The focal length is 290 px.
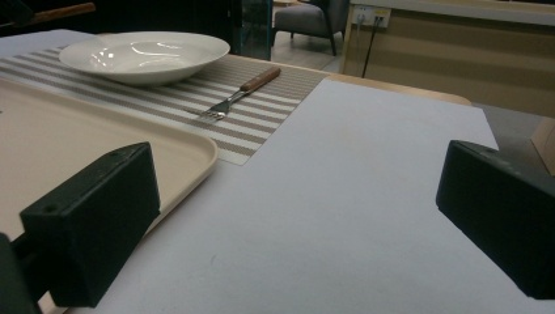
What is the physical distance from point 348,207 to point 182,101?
0.233 metres

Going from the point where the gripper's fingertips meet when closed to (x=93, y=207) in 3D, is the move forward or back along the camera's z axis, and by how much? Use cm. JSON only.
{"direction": "back", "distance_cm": 5.4}

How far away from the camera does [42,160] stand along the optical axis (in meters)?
0.224

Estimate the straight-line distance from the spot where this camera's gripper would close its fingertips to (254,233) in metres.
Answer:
0.082

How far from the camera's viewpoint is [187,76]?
1.222 feet

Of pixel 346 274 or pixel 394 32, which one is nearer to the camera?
pixel 346 274

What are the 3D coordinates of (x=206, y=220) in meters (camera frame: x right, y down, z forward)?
(-0.046, 0.042, 0.186)

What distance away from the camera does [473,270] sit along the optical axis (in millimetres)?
162

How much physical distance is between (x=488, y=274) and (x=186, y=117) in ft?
0.924

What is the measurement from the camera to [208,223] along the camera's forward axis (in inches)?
7.29

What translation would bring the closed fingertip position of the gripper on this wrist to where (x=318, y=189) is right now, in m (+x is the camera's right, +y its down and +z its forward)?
(0.023, 0.018, 0.105)

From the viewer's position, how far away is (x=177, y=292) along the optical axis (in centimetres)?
14.5

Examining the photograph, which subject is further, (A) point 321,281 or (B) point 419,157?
(B) point 419,157

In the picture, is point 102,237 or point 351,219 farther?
point 351,219

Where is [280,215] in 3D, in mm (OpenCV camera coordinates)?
(2, 40, 193)

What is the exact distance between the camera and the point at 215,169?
0.233m

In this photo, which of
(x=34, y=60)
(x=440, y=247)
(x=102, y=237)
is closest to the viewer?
(x=102, y=237)

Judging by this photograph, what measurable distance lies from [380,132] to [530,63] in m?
1.400

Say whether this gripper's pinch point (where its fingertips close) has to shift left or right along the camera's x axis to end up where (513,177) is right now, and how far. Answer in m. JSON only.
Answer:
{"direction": "right", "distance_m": 0.048}

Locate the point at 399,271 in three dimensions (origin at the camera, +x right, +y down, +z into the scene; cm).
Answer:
(6.9, 6.5, 16.0)

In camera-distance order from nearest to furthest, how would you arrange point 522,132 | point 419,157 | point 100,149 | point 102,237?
1. point 102,237
2. point 100,149
3. point 419,157
4. point 522,132

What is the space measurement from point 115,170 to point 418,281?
0.159 meters

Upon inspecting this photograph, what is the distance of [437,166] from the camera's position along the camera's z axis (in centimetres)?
24.9

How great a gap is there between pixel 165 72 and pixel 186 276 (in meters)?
0.253

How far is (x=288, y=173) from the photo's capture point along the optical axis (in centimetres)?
23.3

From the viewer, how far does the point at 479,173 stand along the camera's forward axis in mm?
77

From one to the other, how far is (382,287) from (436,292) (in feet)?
0.092
